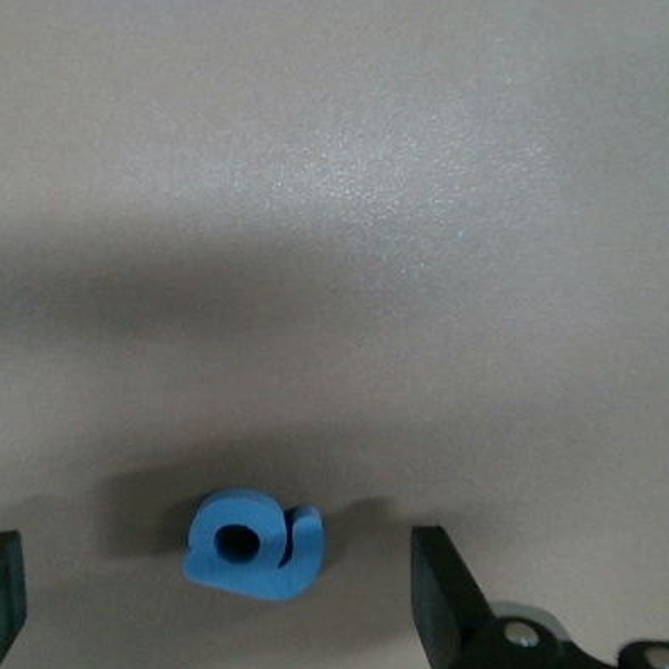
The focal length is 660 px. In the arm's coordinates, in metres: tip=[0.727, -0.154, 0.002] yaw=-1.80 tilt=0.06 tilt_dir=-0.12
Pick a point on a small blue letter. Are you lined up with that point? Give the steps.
Small blue letter: at (253, 547)
Where the gripper would land: (219, 537)
Offset right in the image ≈ 0.009 m
Offset up in the image ≈ -0.003 m
Image right, in the arm's axes = (cos(yaw), sin(yaw)) = (cos(-1.80), sin(-1.80)) = (-0.227, -0.974)
Image up, in the arm's axes = (-sin(yaw), cos(yaw)) = (0.974, -0.227)
Move = offset right · image right + offset up · image up = 0.009 · (-0.227, -0.974) + (-0.003) · (0.974, -0.227) = (-0.005, -0.008) m
Goal = tip + move = (0.727, -0.154) + (-0.005, -0.008) = (0.722, -0.162) m
Distance to move = √((-0.005)² + (-0.008)²) = 0.009 m
Lined up (within 0.02 m)? 0.009 < 0.02, so yes
